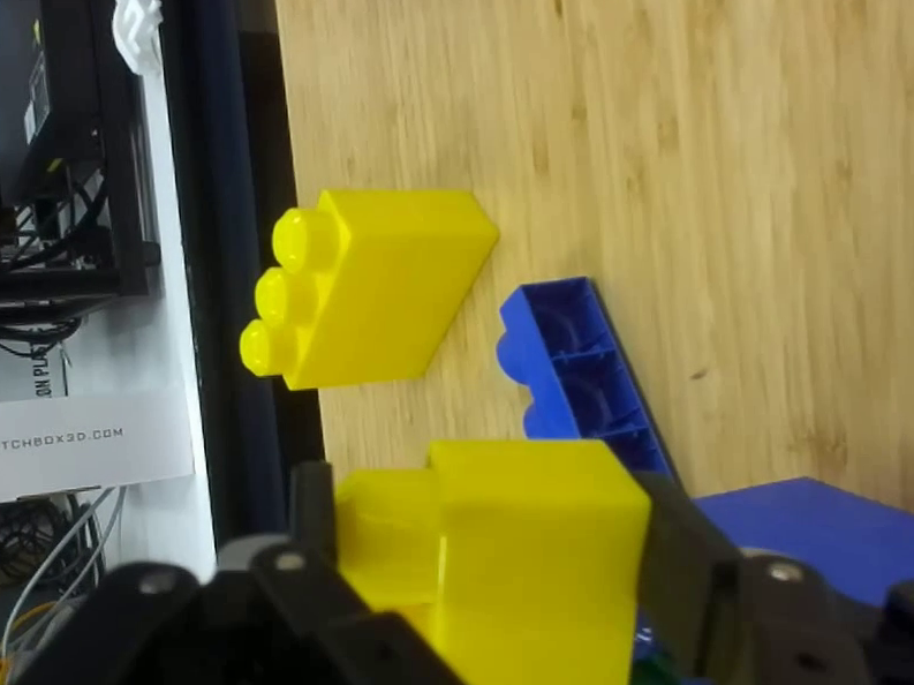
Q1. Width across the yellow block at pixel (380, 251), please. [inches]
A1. About 4.1 inches

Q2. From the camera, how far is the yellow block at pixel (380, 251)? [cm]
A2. About 36.6 centimetres

